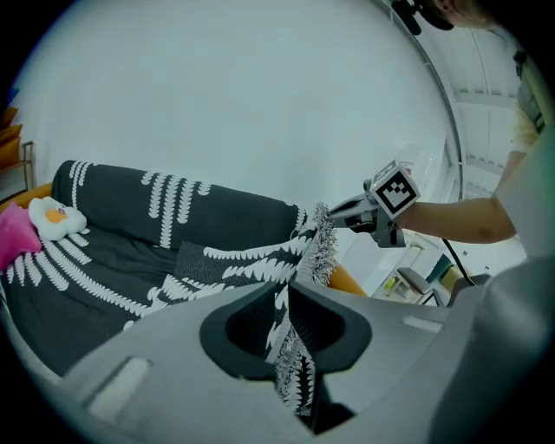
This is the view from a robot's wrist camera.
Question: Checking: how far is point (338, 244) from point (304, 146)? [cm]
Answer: about 69.8 cm

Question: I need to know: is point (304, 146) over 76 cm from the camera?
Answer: no

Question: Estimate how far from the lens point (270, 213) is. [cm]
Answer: about 58.6 cm

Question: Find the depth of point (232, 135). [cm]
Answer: about 47.0 cm

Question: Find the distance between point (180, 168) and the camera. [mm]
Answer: about 460 mm

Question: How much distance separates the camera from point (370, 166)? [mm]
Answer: about 711 mm

